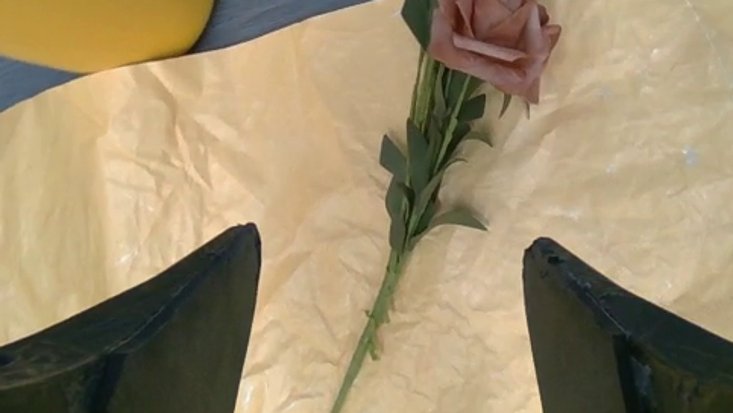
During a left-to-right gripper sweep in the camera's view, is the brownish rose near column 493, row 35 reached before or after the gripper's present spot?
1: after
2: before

1

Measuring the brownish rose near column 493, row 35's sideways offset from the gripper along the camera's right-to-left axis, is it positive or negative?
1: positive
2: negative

2

